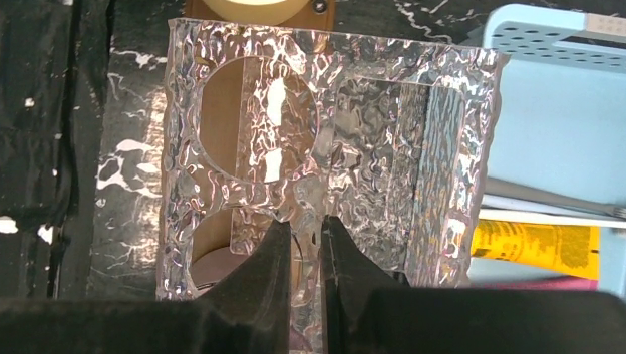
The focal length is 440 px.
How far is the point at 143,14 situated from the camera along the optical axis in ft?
1.017

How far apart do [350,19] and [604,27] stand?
0.167 metres

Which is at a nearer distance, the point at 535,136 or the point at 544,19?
the point at 544,19

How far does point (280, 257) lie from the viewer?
10.2 cm

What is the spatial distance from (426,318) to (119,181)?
1.069ft

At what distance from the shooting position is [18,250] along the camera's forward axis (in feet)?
1.052

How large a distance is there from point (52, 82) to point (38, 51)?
23 millimetres

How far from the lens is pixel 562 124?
356 mm

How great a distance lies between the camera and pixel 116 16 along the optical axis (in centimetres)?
30.8

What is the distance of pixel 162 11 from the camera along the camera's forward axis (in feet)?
1.021

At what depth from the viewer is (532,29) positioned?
0.268m

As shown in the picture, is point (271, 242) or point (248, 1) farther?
point (248, 1)

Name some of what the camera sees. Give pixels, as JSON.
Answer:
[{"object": "clear container", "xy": [290, 121]}]

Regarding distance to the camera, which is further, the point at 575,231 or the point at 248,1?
the point at 575,231

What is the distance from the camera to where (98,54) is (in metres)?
0.312

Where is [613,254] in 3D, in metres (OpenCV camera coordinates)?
(0.261, 0.067, 0.375)

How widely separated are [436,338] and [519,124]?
0.361 m

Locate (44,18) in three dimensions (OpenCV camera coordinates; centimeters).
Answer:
(-19.1, -11.3, 30.5)
